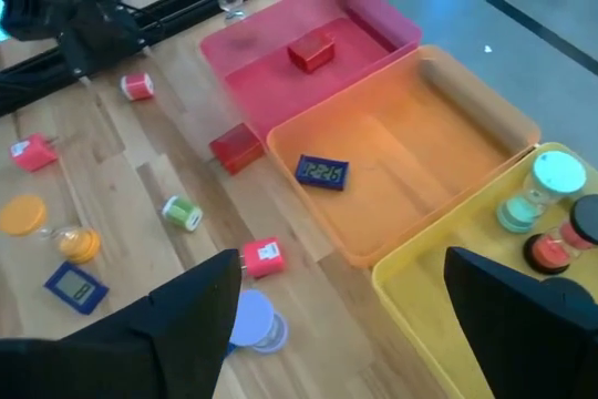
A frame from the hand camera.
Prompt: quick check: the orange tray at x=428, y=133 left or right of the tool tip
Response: Right.

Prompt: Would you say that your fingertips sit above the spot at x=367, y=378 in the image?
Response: Yes.

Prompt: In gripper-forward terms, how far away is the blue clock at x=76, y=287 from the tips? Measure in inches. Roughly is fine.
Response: About 10 inches.

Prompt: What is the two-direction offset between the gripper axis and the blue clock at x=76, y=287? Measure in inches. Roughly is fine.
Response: 11 inches to the left / 7 inches down.

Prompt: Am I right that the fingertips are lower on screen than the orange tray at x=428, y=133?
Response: Yes.

